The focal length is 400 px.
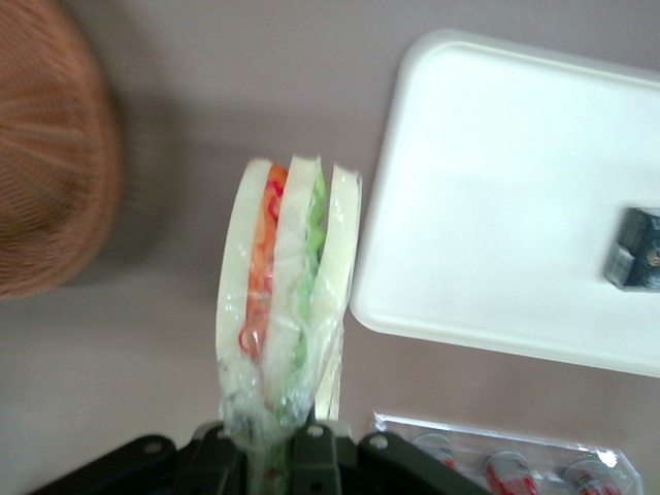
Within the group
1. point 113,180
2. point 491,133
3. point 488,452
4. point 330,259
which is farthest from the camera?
point 488,452

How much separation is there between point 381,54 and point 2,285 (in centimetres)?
38.0

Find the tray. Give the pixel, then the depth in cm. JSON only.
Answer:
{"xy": [495, 206], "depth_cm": 35.9}

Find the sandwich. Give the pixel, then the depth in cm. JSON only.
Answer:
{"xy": [284, 294], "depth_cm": 13.3}

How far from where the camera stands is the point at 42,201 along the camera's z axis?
0.355m

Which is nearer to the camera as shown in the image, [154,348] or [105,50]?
[105,50]

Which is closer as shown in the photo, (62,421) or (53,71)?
(53,71)

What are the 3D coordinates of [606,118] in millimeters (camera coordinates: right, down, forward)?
(226, -111, 328)

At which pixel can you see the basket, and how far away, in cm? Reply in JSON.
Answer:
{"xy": [46, 166], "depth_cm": 34.3}

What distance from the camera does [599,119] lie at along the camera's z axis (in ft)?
1.078

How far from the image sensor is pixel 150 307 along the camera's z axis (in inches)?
16.18

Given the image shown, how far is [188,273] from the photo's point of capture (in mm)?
394

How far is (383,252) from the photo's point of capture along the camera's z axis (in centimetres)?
37.6

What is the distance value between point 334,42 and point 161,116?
0.156 metres

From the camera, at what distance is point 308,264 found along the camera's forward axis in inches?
5.42

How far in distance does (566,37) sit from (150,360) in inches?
19.42

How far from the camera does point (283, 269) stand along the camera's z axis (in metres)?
0.135

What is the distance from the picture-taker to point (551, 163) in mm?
343

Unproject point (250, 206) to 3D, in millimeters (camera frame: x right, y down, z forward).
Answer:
(-30, -17, 144)

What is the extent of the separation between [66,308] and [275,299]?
38.4 cm
